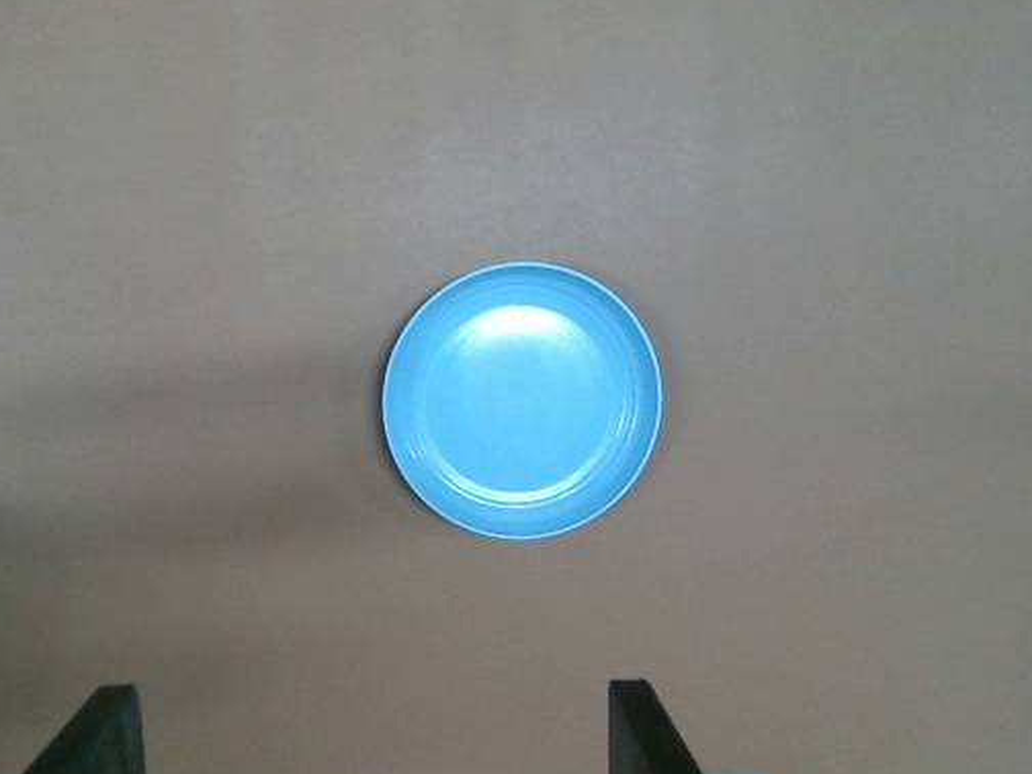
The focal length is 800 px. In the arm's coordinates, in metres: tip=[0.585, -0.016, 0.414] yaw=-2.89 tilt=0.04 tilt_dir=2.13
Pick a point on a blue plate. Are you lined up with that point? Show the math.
Blue plate: at (523, 381)
Going straight down, the gripper lands at: (403, 403)
Offset right in the picture ≈ 0.087 m
Offset up in the picture ≈ 0.013 m
Picture right, in the arm's axes = (cos(yaw), sin(yaw)) = (cos(-2.89), sin(-2.89)) = (-0.969, -0.249)
Picture up, in the arm's axes = (-sin(yaw), cos(yaw)) = (0.249, -0.969)
Move = offset right · picture right + offset up · picture up = 0.087 · (-0.969, -0.249) + 0.013 · (0.249, -0.969) = (-0.081, -0.034) m
New position = tip + move = (0.585, -0.016) + (-0.081, -0.034) = (0.504, -0.050) m
Distance to move = √((-0.081)² + (-0.034)²) = 0.088 m
Lined up (within 0.02 m)? 0.088 ≥ 0.02, so no
